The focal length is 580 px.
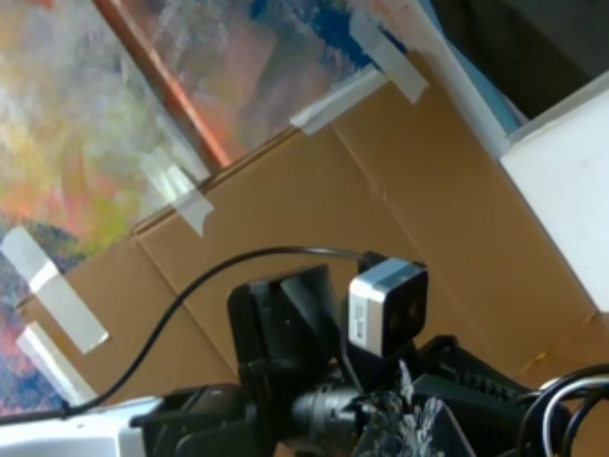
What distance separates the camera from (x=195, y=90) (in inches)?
41.63

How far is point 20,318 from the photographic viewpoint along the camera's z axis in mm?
999

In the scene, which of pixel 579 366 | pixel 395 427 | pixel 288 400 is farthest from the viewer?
pixel 579 366

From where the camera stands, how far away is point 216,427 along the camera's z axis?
1.195ft

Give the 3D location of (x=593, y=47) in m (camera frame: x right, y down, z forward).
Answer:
(0.400, -0.252, 0.754)

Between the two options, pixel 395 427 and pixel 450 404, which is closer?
pixel 395 427

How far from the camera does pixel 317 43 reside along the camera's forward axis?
1074 mm

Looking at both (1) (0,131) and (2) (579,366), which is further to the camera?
(1) (0,131)

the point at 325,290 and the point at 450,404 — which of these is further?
the point at 325,290

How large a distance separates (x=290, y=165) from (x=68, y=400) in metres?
0.524

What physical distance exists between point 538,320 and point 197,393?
0.781 metres

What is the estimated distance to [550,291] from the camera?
1.025 metres

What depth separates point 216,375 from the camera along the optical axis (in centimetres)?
99.2

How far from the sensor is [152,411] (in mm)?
391

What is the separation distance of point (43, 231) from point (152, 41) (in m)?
0.368

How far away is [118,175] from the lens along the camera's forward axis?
1.034 m

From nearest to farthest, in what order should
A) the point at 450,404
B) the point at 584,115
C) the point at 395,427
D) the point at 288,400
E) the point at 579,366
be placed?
the point at 395,427 < the point at 450,404 < the point at 288,400 < the point at 584,115 < the point at 579,366

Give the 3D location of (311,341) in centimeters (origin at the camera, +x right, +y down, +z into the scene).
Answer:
(0.6, 7.1, 36.4)

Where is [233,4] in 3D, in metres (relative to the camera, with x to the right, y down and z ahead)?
(-0.122, -0.400, 1.077)

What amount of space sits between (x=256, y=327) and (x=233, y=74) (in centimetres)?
77.3

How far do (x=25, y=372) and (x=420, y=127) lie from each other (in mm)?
774

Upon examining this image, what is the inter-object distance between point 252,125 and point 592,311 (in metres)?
0.714

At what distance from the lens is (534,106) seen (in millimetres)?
968
